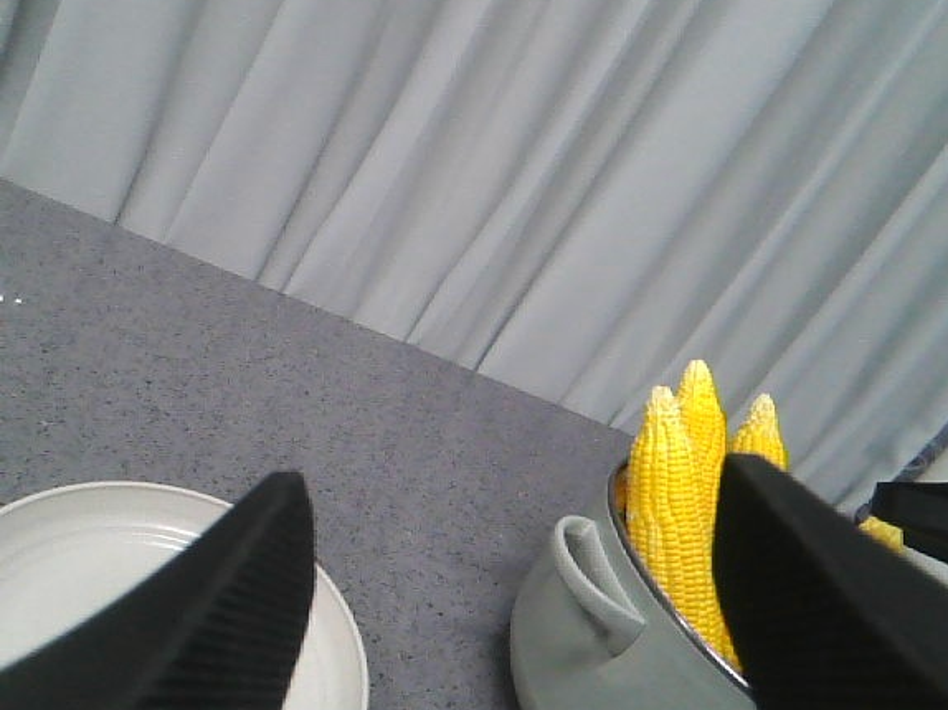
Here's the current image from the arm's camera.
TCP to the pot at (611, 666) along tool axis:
214 mm
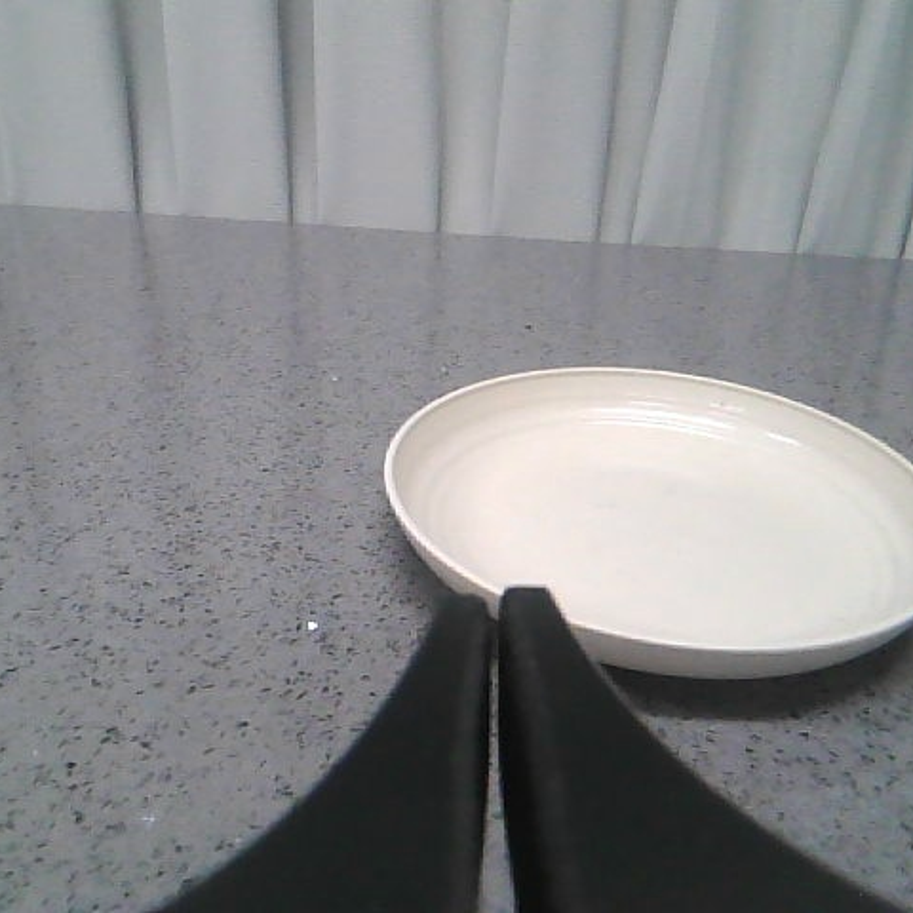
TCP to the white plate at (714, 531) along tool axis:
201 mm
